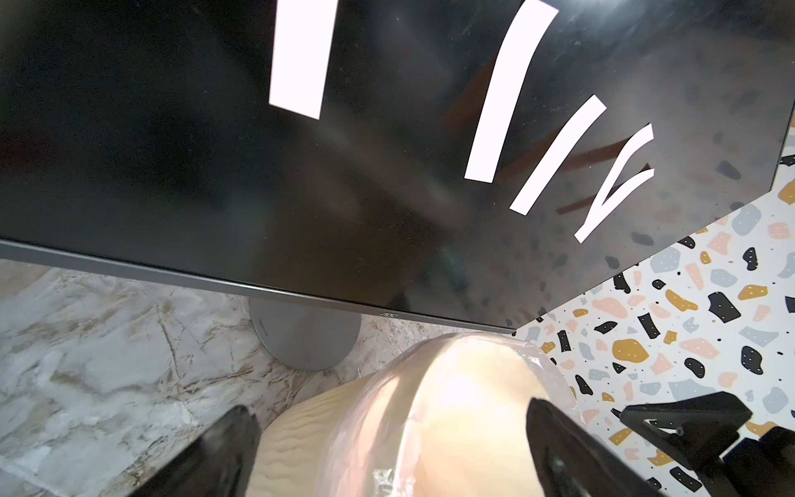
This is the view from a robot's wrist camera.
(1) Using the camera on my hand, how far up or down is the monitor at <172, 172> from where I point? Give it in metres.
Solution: Up 0.061 meters
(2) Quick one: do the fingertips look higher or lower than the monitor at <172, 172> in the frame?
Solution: Lower
